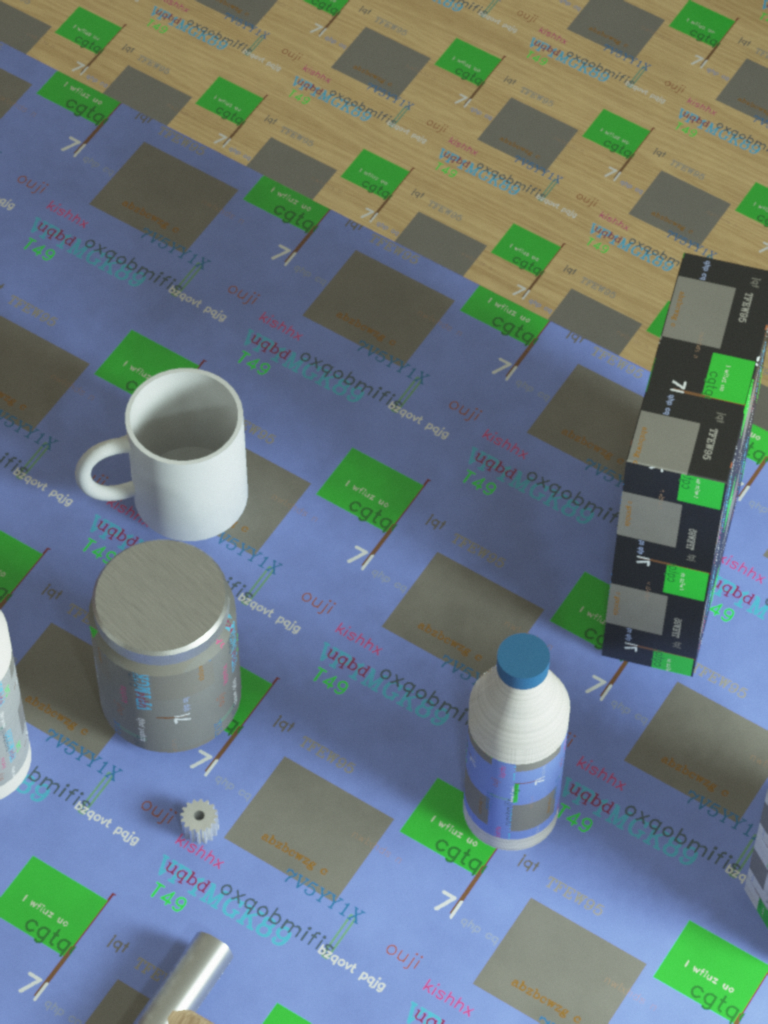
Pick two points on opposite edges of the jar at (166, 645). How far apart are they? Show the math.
Real size ≈ 8.7 cm
Edge pixels: (94, 655), (237, 637)
Apparent size = sqrt((237 - 94)^2 + (655 - 637)^2) = 144 px
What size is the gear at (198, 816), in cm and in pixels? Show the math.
Real size ≈ 2.5 cm
Edge pixels: (197, 802), (201, 841)
Apparent size = sqrt((201 - 197)^2 + (841 - 802)^2) = 39 px
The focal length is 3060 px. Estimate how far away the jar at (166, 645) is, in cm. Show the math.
Depth = focal length * real size / apparent size = 3060 * 8.7 / 144 = 184.9 cm
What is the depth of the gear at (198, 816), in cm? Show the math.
Depth = focal length * real size / apparent size = 3060 * 2.5 / 39 = 196.2 cm
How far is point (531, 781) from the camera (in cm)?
180.6
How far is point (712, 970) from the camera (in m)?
1.836
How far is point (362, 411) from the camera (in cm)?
205.8
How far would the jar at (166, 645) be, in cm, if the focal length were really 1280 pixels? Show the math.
Depth = focal length * real size / apparent size = 1280 * 8.7 / 144 = 77.3 cm
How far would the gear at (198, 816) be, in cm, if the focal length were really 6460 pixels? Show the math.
Depth = focal length * real size / apparent size = 6460 * 2.5 / 39 = 414.1 cm
